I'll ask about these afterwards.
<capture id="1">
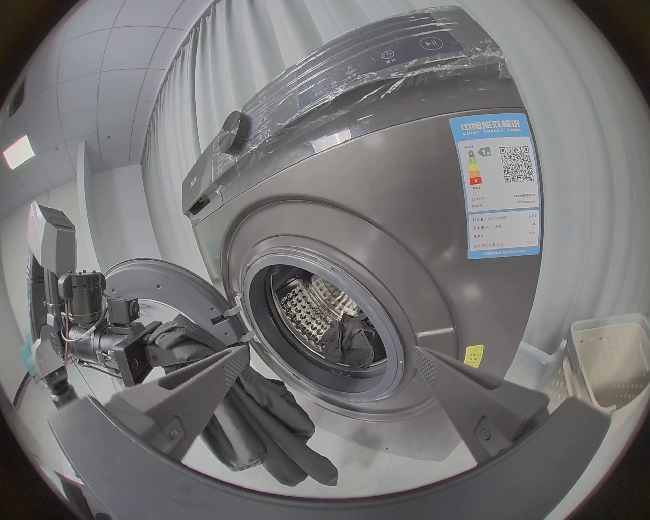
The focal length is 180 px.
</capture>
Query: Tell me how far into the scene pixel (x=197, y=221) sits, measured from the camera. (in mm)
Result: 341mm
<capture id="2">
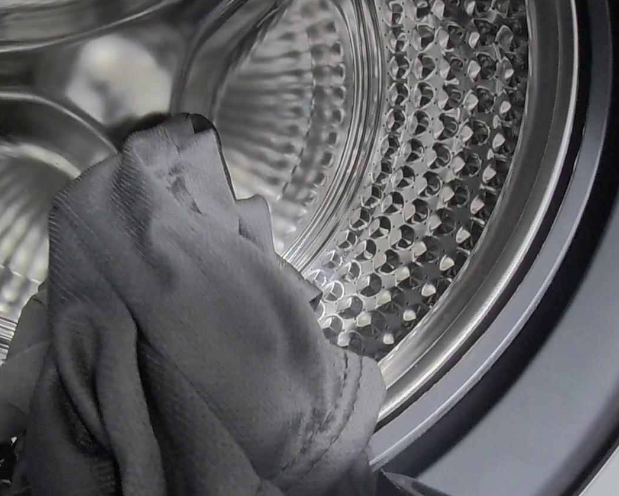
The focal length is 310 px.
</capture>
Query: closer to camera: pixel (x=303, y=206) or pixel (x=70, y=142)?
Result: pixel (x=70, y=142)
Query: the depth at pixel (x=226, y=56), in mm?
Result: 220mm
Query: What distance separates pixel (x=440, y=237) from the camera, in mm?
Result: 257mm
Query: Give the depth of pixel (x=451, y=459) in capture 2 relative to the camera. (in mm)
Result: 101mm
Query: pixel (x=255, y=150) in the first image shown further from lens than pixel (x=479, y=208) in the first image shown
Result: yes
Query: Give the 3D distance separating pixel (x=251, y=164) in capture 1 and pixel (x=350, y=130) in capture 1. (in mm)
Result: 130mm
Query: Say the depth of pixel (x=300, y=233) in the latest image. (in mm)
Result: 350mm
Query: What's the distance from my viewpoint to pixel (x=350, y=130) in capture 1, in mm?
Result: 127mm
